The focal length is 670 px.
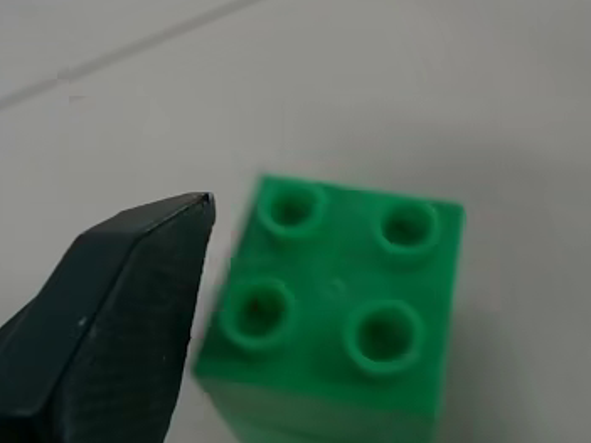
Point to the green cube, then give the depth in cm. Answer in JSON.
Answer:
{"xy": [337, 322], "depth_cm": 9.0}

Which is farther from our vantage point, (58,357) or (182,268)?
(182,268)

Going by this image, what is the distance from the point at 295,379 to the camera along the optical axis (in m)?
0.086

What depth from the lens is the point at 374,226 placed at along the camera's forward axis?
9.6cm

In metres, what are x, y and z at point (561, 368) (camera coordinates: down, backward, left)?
(0.024, -0.103, -0.042)

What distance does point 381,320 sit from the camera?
87 mm

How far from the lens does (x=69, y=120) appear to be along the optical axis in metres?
0.169

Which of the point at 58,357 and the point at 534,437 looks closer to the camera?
the point at 58,357

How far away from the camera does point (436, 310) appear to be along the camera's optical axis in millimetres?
88

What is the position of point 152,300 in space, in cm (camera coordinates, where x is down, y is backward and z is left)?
(0.9, -7.8, 1.6)

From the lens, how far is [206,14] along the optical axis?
18.5 cm

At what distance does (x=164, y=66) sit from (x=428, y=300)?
0.368 ft

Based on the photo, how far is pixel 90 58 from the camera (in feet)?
0.596

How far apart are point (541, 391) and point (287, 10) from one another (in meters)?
0.122

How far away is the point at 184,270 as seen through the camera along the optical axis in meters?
0.094

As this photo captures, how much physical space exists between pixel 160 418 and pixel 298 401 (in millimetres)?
17

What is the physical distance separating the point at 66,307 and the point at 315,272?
0.119ft
